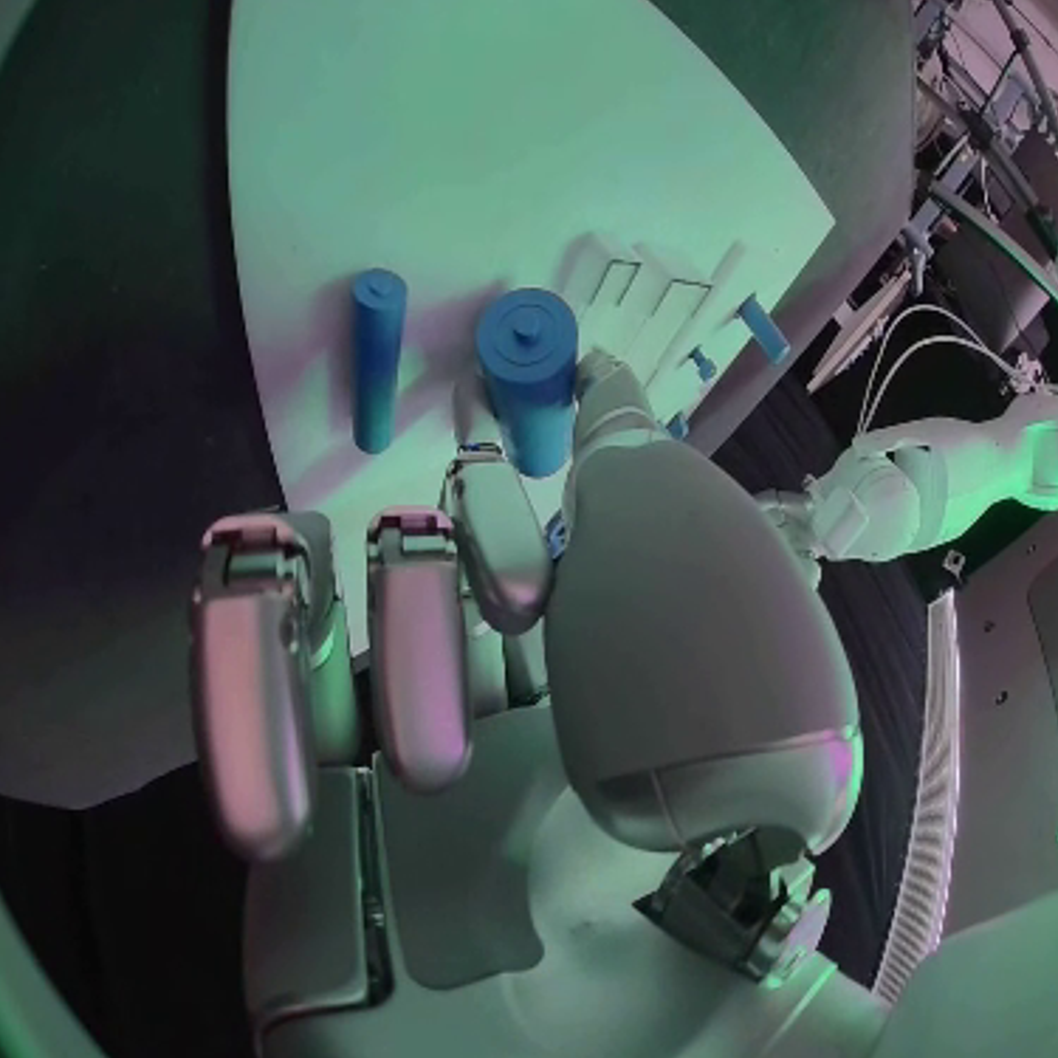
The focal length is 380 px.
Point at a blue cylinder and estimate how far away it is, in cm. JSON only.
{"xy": [379, 297], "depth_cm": 8.6}
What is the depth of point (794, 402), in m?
2.015
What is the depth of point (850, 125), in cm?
16.1
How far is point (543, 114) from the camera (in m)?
0.085
